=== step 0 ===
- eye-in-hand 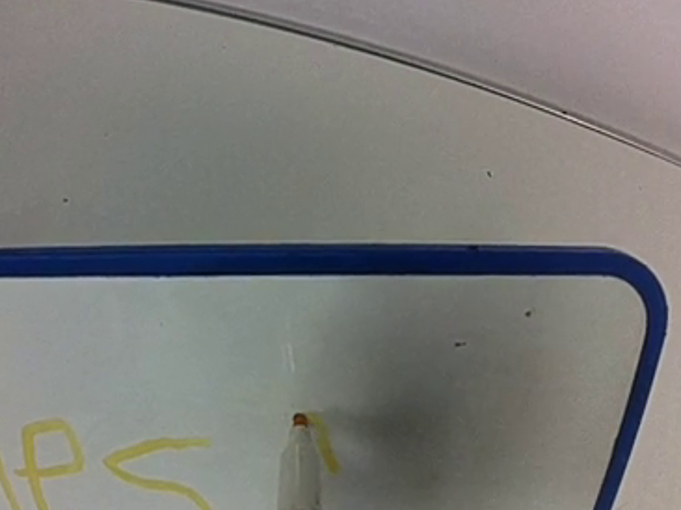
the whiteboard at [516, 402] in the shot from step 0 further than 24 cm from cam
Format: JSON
{"result": false}
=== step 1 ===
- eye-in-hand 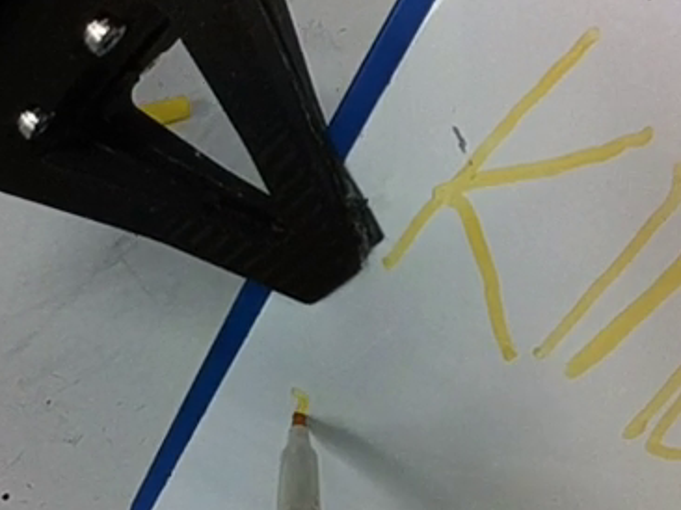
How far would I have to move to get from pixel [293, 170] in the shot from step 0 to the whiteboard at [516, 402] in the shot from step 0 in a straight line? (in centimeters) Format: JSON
{"result_cm": 31.4}
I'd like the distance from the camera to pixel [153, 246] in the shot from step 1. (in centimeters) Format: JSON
{"result_cm": 25.7}
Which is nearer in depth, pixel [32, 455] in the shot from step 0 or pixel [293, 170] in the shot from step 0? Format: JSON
{"result": "pixel [32, 455] in the shot from step 0"}
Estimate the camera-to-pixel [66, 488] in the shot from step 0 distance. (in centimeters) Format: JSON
{"result_cm": 14.3}
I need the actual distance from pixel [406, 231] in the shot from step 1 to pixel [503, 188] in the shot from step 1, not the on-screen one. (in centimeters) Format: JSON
{"result_cm": 2.0}
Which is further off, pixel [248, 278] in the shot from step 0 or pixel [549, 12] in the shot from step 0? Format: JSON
{"result": "pixel [549, 12] in the shot from step 0"}
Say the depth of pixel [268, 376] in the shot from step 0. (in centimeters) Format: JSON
{"result_cm": 13.5}
